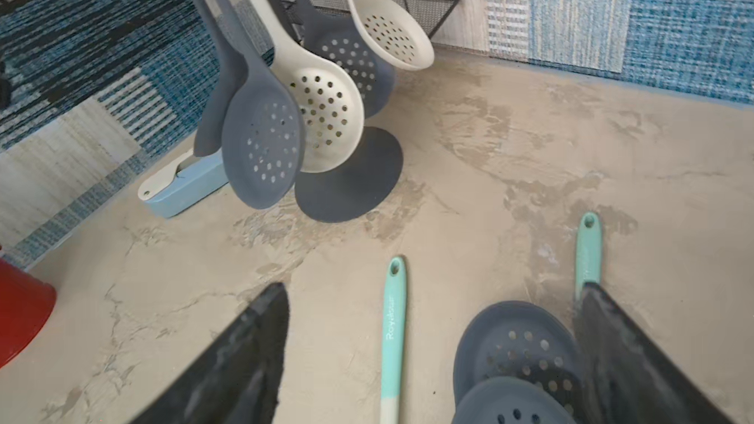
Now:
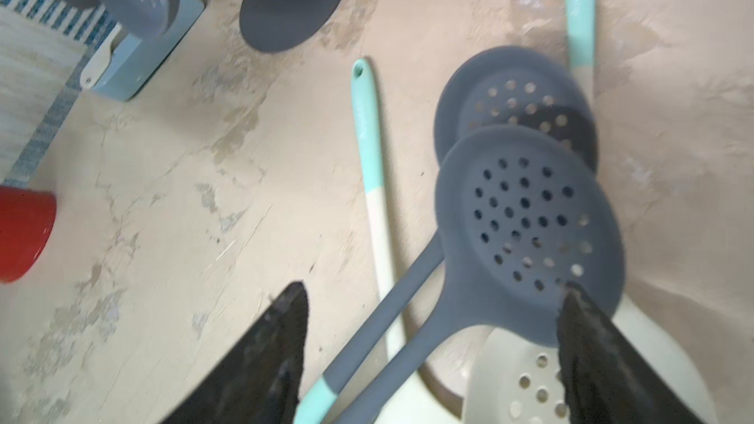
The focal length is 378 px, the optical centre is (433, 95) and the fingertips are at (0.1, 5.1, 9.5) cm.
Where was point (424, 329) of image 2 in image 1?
out of view
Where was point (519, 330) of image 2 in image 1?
out of view
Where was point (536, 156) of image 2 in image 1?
[546, 417]
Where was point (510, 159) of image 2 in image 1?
[524, 412]
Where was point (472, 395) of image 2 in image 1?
out of view
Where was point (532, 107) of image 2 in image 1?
[544, 363]
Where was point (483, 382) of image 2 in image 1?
out of view
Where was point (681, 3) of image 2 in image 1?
[666, 300]
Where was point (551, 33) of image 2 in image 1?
[562, 290]
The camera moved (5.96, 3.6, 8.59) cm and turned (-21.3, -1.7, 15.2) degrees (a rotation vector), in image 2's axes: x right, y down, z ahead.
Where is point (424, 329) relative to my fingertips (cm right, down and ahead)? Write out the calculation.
In image 1: out of view, so can't triangulate
Depth by eye ≈ 21.7 cm
Right of the camera ≈ -0.5 cm
Down from the camera ≈ 12.6 cm
From the fingertips = (right, down, depth) − fingertips = (-0.5, 12.6, 21.7) − (0.1, 5.1, 9.5) = (-0.6, 7.5, 12.2) cm
Would the fingertips close on that exact spot? no
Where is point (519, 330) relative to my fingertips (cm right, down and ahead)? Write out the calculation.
In image 1: out of view, so can't triangulate
Depth by eye ≈ 19.7 cm
Right of the camera ≈ 4.5 cm
Down from the camera ≈ 11.5 cm
From the fingertips = (right, down, depth) − fingertips = (4.5, 11.5, 19.7) − (0.1, 5.1, 9.5) = (4.4, 6.4, 10.2) cm
Would the fingertips close on that exact spot? no
